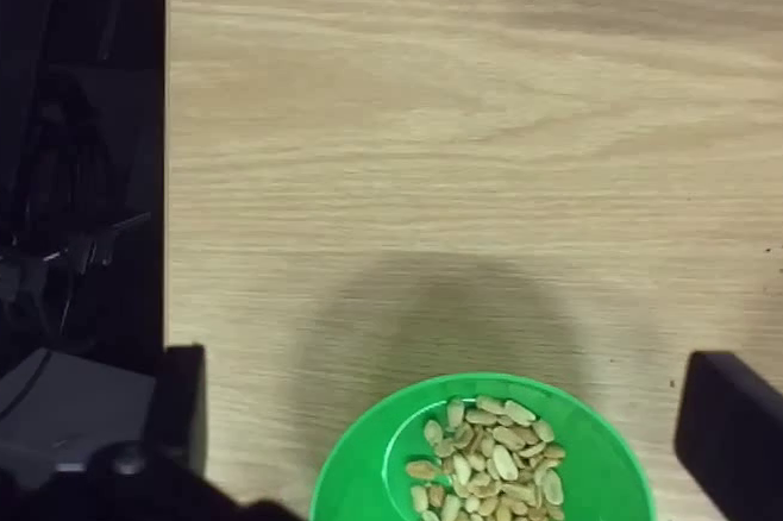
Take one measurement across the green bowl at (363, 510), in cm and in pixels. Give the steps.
Physical size ≈ 14.8 cm
Edge pixels: (317, 481), (640, 466)
Size in the image = √((640 - 317)² + (481 - 466)²) = 323 px
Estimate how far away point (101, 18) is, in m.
0.44
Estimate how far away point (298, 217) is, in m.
0.45
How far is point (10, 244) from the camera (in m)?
0.43
